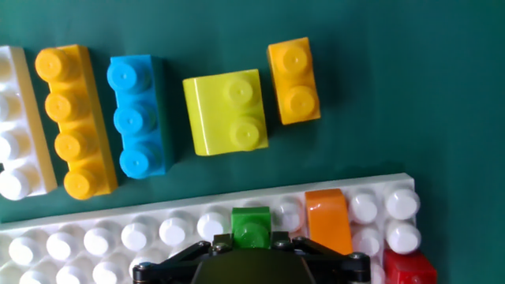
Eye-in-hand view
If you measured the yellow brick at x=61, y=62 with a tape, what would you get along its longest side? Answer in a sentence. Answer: The estimate for the length of the yellow brick at x=61, y=62 is 12.2cm.
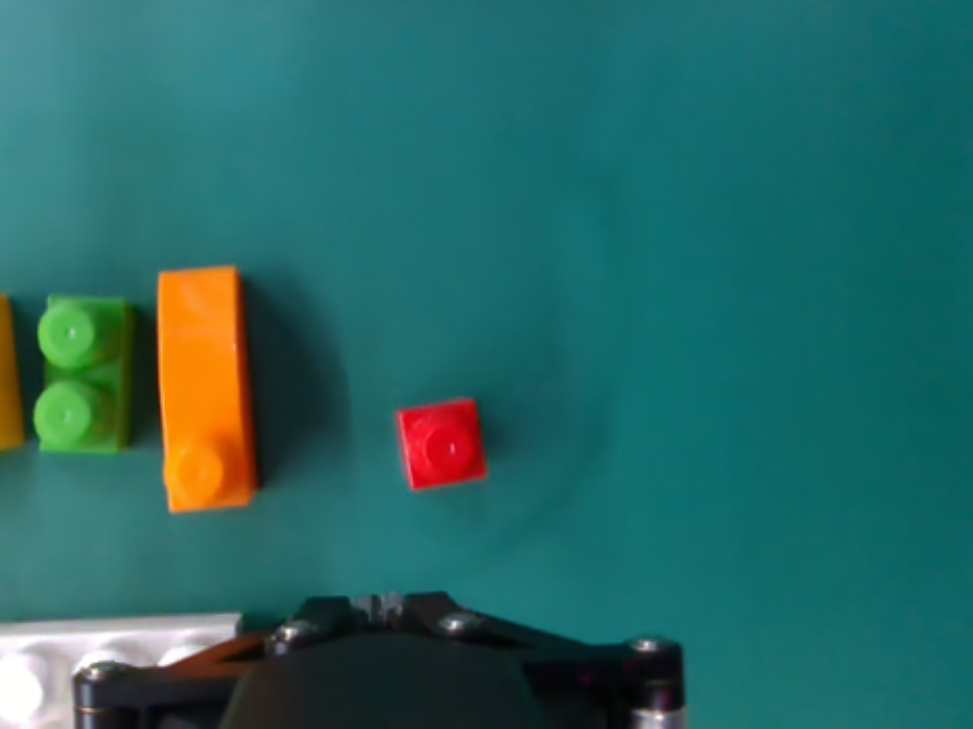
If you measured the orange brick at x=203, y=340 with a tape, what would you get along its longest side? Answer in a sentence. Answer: The estimate for the length of the orange brick at x=203, y=340 is 9.8cm.
